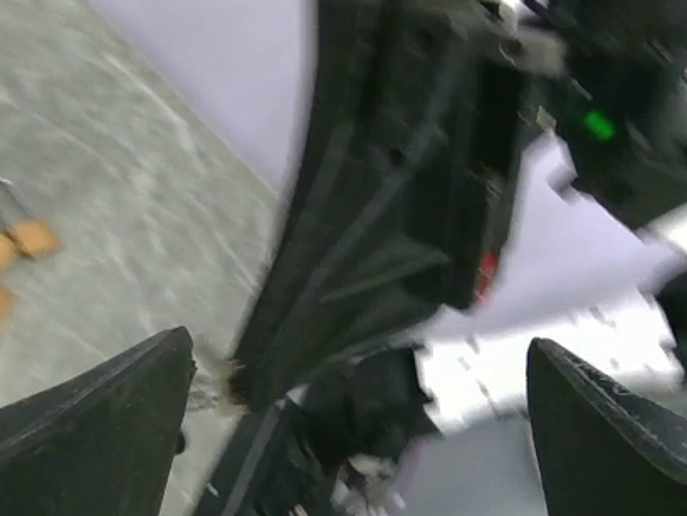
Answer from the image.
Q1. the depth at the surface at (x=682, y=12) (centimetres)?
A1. 22.2

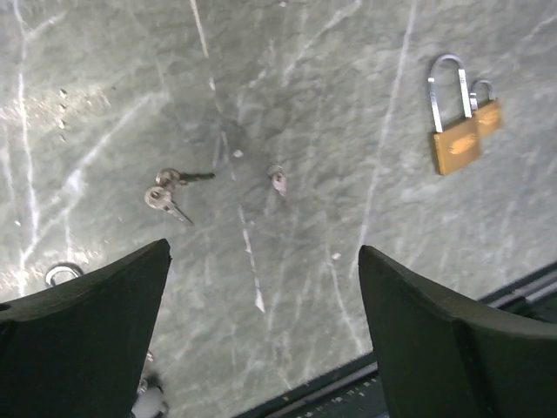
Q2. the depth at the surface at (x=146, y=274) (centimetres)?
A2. 12.4

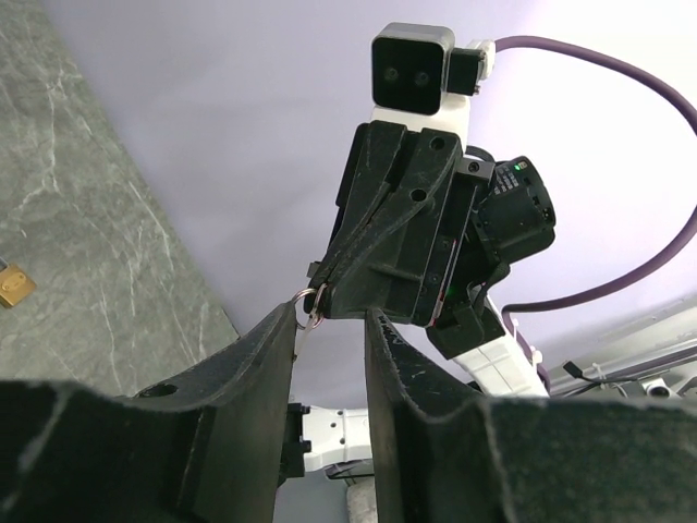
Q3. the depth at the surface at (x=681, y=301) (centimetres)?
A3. 77.0

